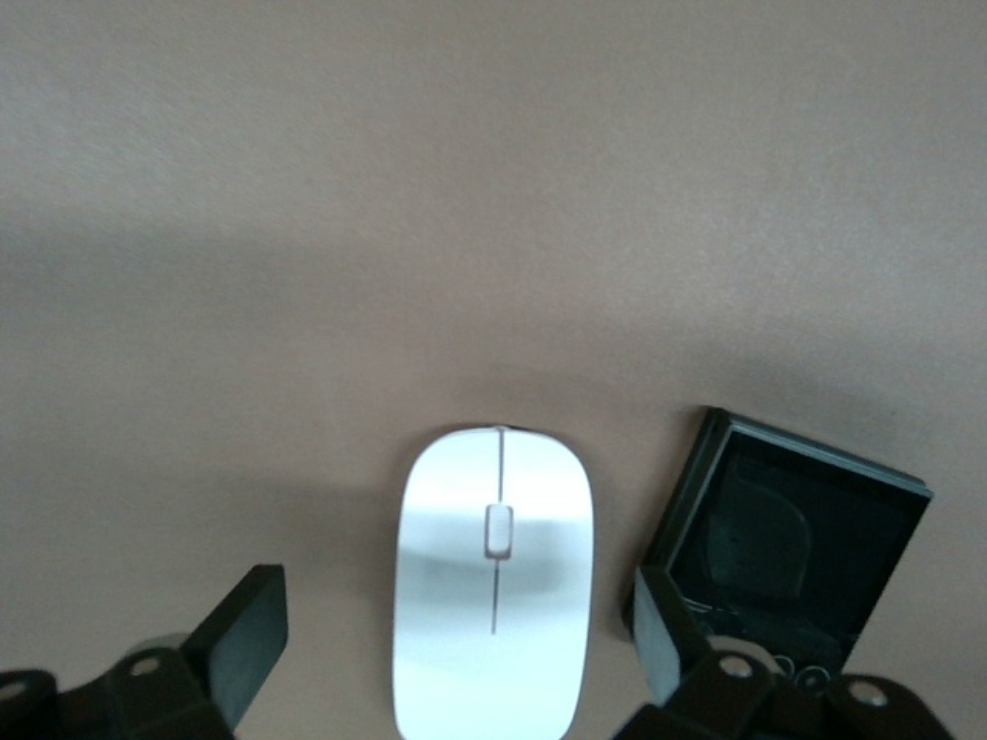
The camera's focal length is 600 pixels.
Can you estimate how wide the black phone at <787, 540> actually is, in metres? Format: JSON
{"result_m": 0.075}
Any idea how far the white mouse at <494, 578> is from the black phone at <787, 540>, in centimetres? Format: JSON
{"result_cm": 9.1}
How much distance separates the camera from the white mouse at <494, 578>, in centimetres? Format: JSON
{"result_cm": 16.4}
